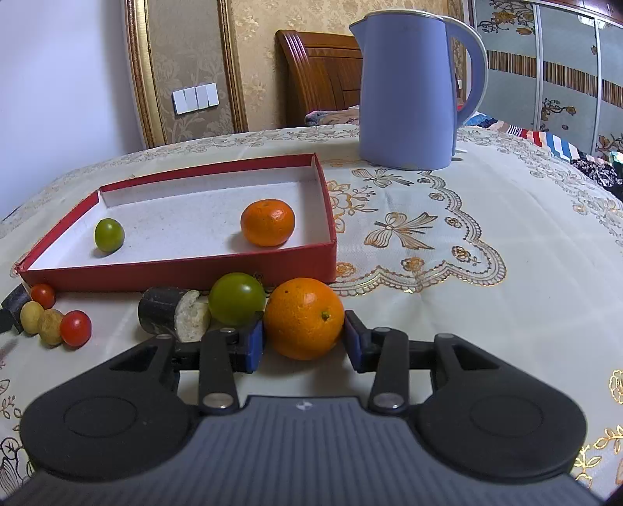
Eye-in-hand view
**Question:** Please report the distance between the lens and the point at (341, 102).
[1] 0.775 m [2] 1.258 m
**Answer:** [2]

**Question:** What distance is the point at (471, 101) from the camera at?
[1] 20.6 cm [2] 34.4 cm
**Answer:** [2]

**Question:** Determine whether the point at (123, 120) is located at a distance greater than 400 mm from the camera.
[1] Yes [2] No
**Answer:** [1]

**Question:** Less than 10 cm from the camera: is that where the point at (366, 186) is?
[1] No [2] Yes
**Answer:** [1]

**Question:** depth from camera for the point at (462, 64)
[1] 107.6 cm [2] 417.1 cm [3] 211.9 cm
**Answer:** [3]

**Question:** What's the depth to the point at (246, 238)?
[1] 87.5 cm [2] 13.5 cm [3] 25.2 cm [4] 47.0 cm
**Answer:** [3]

